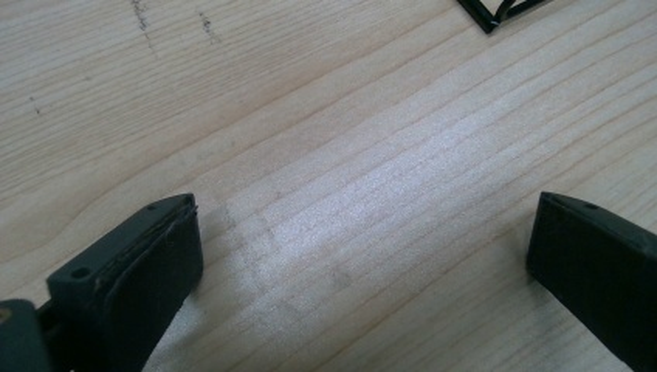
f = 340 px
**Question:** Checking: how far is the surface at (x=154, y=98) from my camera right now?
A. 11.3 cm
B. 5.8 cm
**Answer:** A

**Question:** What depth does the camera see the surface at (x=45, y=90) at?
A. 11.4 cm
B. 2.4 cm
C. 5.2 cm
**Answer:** A

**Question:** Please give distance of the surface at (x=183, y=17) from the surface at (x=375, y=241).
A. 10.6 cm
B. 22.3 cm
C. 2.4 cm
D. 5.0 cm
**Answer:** A

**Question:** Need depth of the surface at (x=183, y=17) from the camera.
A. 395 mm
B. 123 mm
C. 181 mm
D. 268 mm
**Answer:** B

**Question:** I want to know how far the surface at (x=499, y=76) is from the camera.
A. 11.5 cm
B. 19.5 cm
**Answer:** A

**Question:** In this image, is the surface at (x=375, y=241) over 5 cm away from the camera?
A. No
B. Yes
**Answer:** B

